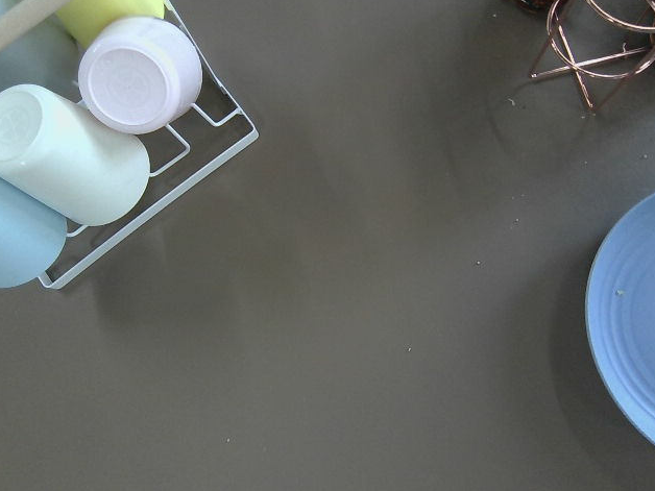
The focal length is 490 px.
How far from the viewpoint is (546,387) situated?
37.9cm

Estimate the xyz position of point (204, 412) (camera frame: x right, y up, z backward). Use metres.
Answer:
(-0.100, -0.137, -0.397)

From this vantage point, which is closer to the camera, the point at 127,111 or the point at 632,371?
the point at 127,111

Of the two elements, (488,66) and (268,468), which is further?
(488,66)

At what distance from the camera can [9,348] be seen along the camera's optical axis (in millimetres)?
422

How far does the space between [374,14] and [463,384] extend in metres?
0.34

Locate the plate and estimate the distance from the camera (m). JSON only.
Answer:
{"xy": [632, 317], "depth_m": 0.379}

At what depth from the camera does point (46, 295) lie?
428 mm

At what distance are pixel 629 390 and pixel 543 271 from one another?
0.11 metres

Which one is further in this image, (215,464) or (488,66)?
(488,66)

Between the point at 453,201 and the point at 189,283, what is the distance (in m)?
0.24

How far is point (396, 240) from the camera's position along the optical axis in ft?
1.35

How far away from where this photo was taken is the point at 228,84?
451 millimetres

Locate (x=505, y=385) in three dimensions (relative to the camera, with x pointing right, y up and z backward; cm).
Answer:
(14.0, -11.0, -38.1)

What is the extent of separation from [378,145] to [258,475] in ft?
0.96

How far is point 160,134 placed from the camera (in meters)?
0.45

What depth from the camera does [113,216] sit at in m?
0.34

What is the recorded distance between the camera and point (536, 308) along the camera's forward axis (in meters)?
0.39
